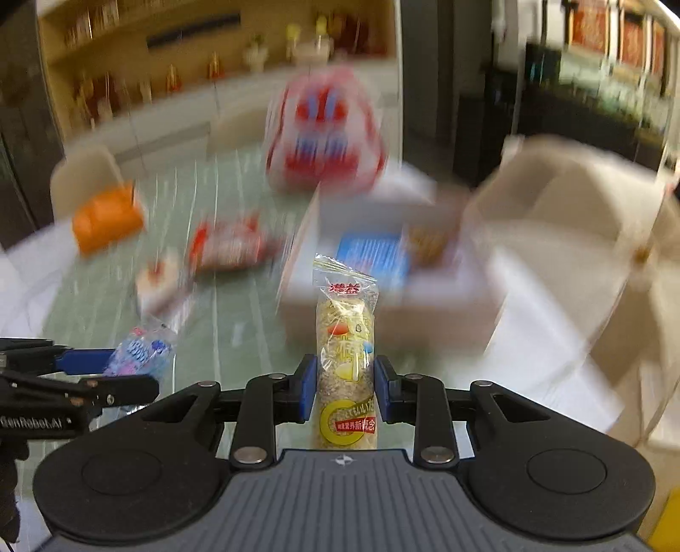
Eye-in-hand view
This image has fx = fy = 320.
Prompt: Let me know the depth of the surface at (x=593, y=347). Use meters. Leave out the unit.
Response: 0.319

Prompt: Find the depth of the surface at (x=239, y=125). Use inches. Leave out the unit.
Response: 34.3

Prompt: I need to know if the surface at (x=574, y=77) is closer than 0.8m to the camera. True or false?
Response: false

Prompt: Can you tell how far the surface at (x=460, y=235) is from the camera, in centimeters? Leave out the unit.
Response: 39.2

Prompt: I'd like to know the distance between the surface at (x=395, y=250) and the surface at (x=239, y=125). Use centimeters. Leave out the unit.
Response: 78.1

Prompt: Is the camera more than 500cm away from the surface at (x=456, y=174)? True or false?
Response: false

